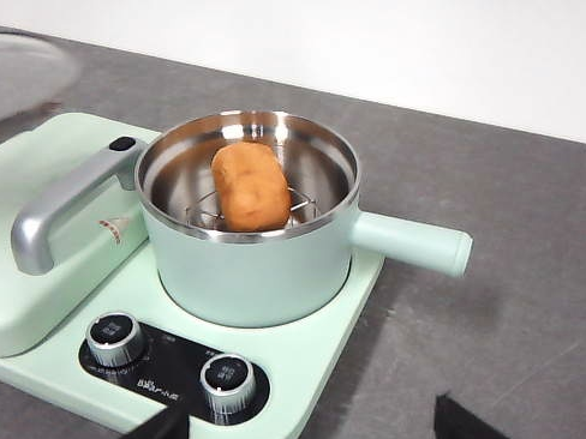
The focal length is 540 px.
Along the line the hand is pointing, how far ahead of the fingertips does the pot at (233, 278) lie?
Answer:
22.5 centimeters or so.
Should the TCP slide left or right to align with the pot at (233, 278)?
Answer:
From what I can see, left.
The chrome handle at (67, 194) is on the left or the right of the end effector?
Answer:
Left, I think.
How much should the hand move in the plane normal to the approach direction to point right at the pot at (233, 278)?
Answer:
It's 5.1 centimeters left and 5.1 centimeters down in the gripper's frame.
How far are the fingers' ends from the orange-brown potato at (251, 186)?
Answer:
The gap is 27.1 centimeters.
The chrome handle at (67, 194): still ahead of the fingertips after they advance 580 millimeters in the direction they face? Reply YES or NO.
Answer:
NO
